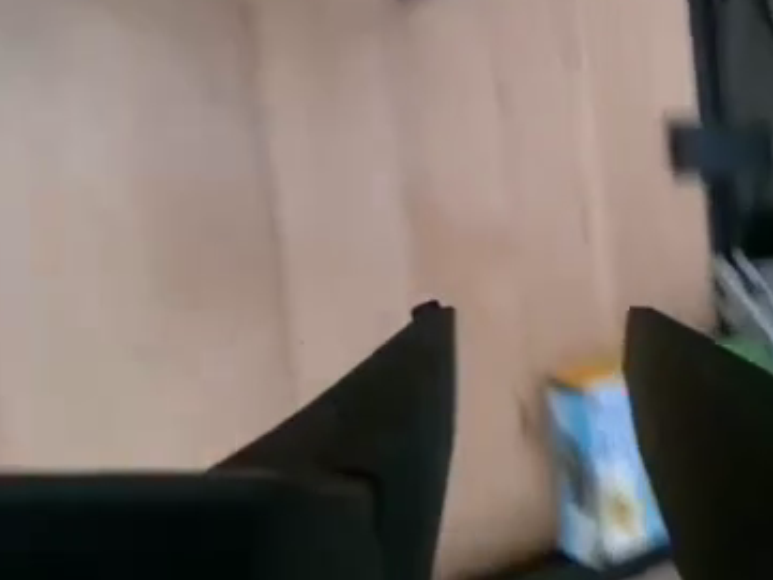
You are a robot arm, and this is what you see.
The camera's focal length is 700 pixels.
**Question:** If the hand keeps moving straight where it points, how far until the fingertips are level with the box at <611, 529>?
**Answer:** 13.3 centimeters

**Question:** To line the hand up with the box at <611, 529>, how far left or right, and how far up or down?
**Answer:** Right by 4.4 centimeters and down by 16.6 centimeters

